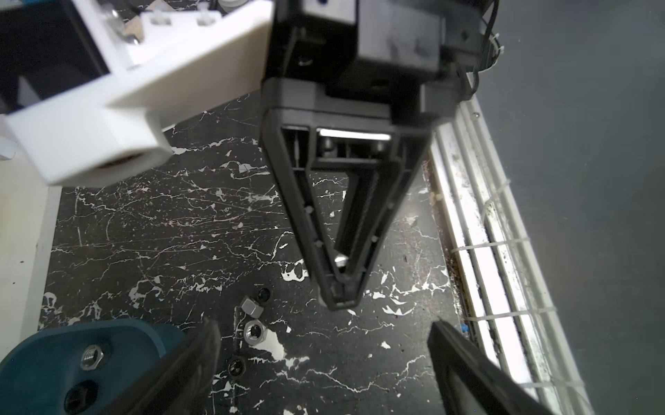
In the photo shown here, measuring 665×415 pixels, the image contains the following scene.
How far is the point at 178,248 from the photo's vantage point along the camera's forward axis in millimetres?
301

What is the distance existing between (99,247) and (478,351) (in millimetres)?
415

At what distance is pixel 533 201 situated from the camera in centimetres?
30.3

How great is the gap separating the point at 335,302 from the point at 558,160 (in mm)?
391

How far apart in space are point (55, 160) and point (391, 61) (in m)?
0.11

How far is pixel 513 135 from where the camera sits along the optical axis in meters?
0.34

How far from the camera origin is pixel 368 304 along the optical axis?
0.896 feet

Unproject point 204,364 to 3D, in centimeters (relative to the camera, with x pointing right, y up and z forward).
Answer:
(-4.2, -5.3, 8.0)

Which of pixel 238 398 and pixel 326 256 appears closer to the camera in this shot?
pixel 326 256

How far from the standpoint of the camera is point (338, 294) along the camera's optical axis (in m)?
0.11

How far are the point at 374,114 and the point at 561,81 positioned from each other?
458mm

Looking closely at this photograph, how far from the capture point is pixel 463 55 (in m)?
0.09

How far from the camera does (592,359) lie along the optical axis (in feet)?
0.81

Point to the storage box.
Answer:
(43, 359)

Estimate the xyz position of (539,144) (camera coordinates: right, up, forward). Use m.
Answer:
(0.302, 0.075, 0.328)

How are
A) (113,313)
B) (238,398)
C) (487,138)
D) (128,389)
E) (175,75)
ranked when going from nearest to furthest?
(128,389)
(175,75)
(238,398)
(113,313)
(487,138)

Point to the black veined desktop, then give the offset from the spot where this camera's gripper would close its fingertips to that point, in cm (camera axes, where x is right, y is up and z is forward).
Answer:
(179,223), offset (-19.5, 2.3, 21.7)

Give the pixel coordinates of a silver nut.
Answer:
(339, 259)

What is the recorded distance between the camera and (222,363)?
25.8 cm
